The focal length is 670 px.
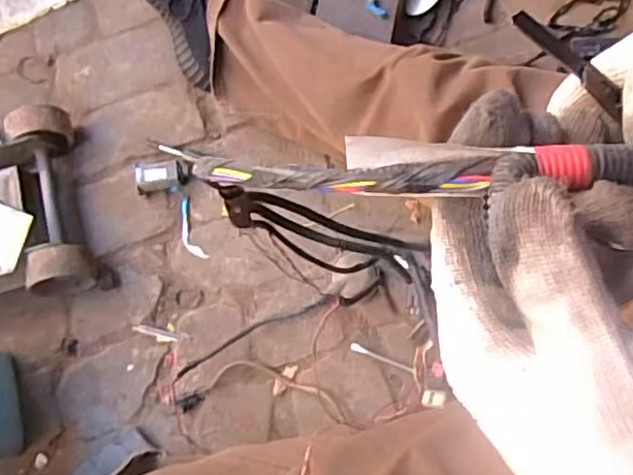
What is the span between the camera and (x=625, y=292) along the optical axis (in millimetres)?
218

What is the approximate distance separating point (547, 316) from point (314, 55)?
0.64m

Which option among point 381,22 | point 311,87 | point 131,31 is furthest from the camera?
point 131,31

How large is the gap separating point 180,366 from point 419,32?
1.912ft

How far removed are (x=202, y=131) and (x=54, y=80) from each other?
24.6 centimetres

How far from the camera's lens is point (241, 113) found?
95.9 cm

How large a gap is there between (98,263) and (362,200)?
0.37 metres

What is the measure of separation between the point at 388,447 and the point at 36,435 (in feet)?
1.82

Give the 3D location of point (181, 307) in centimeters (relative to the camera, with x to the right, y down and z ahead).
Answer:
(-18.5, 9.7, 97.0)

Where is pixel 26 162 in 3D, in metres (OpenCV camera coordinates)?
(-0.397, -0.105, 0.977)

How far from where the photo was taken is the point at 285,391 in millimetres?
904

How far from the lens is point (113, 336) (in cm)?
96.6

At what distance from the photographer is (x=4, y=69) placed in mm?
1083

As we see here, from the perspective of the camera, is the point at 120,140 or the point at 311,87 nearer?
the point at 311,87

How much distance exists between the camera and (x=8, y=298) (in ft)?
3.30

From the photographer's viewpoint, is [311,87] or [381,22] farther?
[381,22]

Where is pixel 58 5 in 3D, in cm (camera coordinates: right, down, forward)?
(-39.6, -36.2, 108.1)

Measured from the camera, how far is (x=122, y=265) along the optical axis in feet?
3.20

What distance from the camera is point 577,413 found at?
188 mm

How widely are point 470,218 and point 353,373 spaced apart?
0.70 metres

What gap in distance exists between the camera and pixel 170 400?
0.93 meters

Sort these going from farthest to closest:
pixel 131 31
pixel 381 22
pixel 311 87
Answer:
pixel 131 31
pixel 381 22
pixel 311 87
